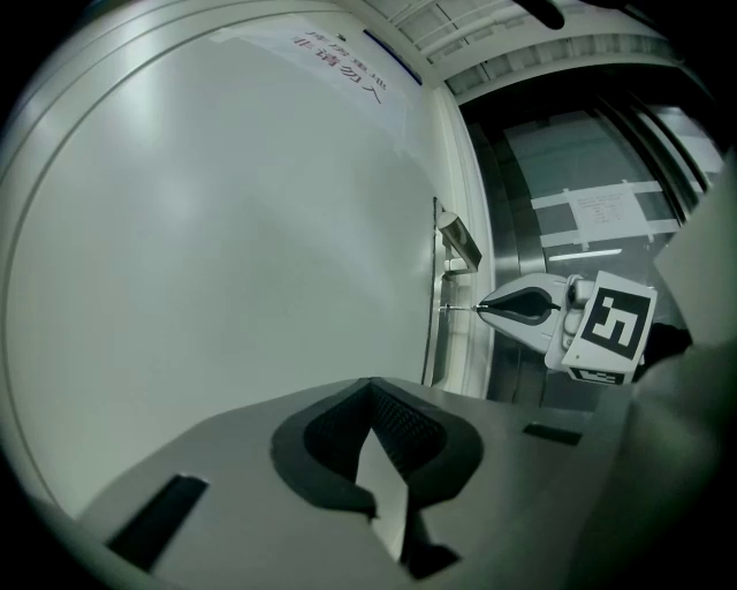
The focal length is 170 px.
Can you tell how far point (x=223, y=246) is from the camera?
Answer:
around 9.0 cm
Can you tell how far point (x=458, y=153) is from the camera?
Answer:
around 37.1 cm
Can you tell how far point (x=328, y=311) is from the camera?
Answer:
around 14.1 cm
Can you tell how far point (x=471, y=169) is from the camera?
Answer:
around 38.3 cm
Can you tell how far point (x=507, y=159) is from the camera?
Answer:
around 59.5 cm
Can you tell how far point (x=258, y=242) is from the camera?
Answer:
around 10.5 cm
